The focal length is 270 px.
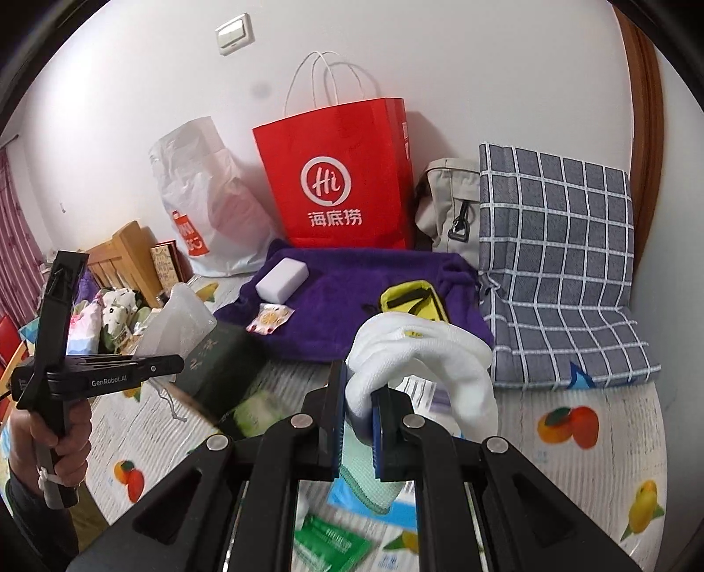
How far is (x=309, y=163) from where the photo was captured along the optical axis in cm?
38.0

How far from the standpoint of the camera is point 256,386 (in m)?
0.315

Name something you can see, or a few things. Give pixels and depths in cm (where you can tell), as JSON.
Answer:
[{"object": "checked cushion", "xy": [559, 264], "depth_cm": 29.0}, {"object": "pale green cuff", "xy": [365, 480], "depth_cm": 10.8}, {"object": "yellow pouch", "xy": [414, 302], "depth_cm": 33.9}, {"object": "white glove", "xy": [423, 352], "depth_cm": 9.6}, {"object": "green packet", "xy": [330, 546]}, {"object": "purple towel", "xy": [352, 286], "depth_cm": 42.8}]

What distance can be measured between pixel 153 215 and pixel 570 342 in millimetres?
1153

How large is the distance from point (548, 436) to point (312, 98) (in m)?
0.628

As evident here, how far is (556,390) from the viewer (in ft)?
0.757

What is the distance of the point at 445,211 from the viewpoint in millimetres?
390

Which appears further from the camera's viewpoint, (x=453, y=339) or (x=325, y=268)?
(x=325, y=268)

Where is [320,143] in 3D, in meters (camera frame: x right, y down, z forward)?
(-0.056, -0.232, 0.354)

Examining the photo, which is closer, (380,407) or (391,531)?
(380,407)

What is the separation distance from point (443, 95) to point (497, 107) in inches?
3.82

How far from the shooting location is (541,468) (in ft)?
0.581

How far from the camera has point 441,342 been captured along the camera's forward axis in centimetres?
10.0

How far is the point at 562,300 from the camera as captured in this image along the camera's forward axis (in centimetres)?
30.2

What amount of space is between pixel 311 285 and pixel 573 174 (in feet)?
1.466

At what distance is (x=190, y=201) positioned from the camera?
1.271 feet

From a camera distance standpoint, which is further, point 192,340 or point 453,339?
point 192,340

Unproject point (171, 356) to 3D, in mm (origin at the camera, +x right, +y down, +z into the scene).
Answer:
(-182, 56, 216)
